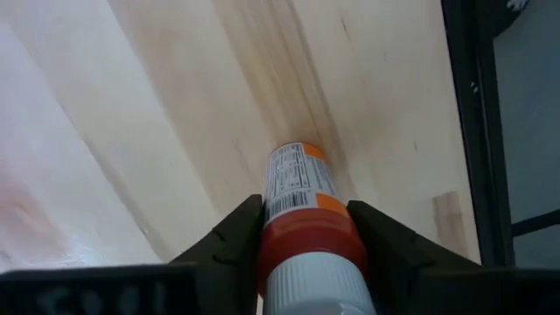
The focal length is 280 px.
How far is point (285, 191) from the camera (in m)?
0.097
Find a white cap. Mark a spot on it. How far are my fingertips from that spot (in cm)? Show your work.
Where the fingertips would meet: pixel (308, 210), depth: about 11.0 cm
White cap: pixel (316, 283), depth: about 6.4 cm
Forward = object depth - fingertip depth = 6.4 - 11.0 = -4.6 cm
Right of the fingertips: about -0.2 cm
Down from the fingertips: about 0.9 cm
Total distance = sqrt(forward^2 + right^2 + down^2) = sqrt((-4.6)^2 + (-0.2)^2 + 0.9^2) = 4.7 cm
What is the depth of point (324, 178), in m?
0.107
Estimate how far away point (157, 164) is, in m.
0.150
